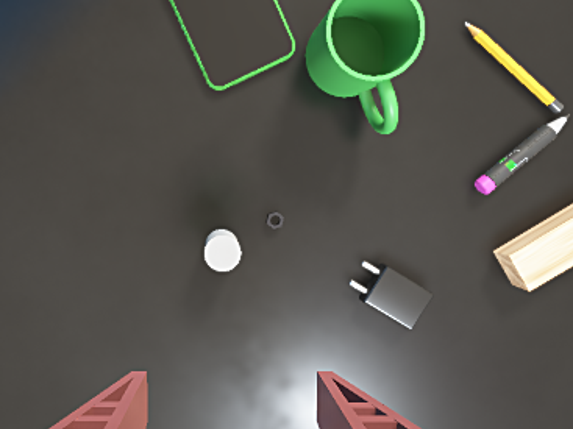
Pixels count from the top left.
Please compute the straight-line distance between the spot at (139, 198) and the nut seen at (278, 223). Answer in inches.
Answer: The actual distance between the spot at (139, 198) and the nut seen at (278, 223) is close to 4.6 in.
Please compute the straight-line distance between the plug seen at (394, 295) and the block seen at (562, 241). Answer in inches.
Answer: The actual distance between the plug seen at (394, 295) and the block seen at (562, 241) is close to 5.5 in.
Please compute the straight-line distance between the spot at (342, 270) and the cylinder seen at (222, 250). Answer in inches.
Answer: The actual distance between the spot at (342, 270) and the cylinder seen at (222, 250) is close to 4.5 in.
Please compute the straight-line distance between the marker seen at (519, 156) and the pencil seen at (516, 69). Answer in inches.
Answer: The actual distance between the marker seen at (519, 156) and the pencil seen at (516, 69) is close to 2.8 in.
Please compute the straight-line distance between the spot at (453, 314) and the spot at (214, 397). Answer in inches.
Answer: The actual distance between the spot at (453, 314) and the spot at (214, 397) is close to 8.6 in.
Please compute the straight-line distance between the spot at (544, 161) and the mug seen at (367, 46). Answer in inches.
Answer: The actual distance between the spot at (544, 161) and the mug seen at (367, 46) is close to 7.0 in.
Estimate the distance between the camera and the mug seen at (367, 46). Answer in inches.
Answer: Relative to the camera, the mug seen at (367, 46) sits at a depth of 16.8 in.
What's the as-the-crow-flies distance from the spot at (423, 184) to the spot at (448, 50) in inches?
Answer: The straight-line distance between the spot at (423, 184) and the spot at (448, 50) is 4.4 in.
